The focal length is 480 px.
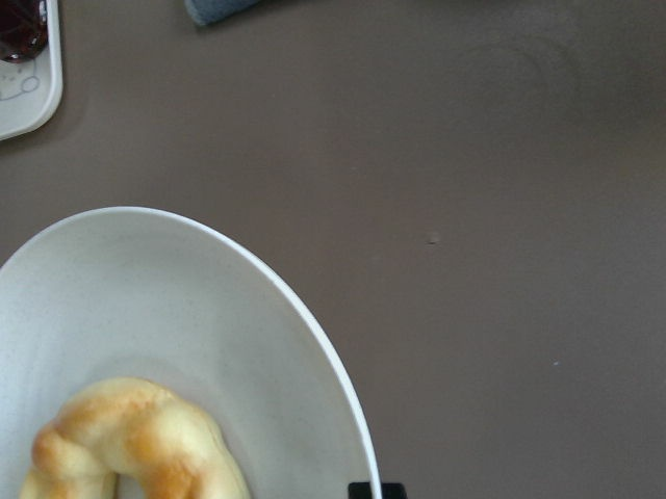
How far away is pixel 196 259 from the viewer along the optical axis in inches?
6.65

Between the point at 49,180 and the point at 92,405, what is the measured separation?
0.230 m

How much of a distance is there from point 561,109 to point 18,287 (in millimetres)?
259

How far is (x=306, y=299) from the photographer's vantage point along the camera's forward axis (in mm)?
275

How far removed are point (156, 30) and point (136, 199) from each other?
115 millimetres

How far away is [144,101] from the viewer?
0.322 metres

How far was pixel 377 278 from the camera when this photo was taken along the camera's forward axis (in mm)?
264

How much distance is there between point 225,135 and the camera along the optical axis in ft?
0.986

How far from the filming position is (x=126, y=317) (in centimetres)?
18.6

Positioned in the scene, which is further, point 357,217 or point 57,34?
point 57,34

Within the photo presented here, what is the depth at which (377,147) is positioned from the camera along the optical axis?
0.270 m

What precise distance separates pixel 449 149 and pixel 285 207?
98 mm

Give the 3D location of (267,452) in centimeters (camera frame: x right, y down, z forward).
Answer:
(-2.3, 7.2, 16.8)

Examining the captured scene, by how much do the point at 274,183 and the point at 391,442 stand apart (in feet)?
0.524

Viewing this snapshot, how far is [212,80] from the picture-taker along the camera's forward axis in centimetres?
30.7

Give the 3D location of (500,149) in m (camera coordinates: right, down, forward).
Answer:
(0.086, -0.051, 0.250)

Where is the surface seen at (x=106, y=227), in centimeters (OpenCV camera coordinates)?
(-8.1, -0.7, 17.1)

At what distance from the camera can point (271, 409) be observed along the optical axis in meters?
0.167

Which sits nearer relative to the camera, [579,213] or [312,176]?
[579,213]

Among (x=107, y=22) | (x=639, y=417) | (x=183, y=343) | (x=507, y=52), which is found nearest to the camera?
(x=183, y=343)

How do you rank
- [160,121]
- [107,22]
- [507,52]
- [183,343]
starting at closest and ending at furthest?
[183,343], [507,52], [160,121], [107,22]

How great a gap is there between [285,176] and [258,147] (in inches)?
1.04
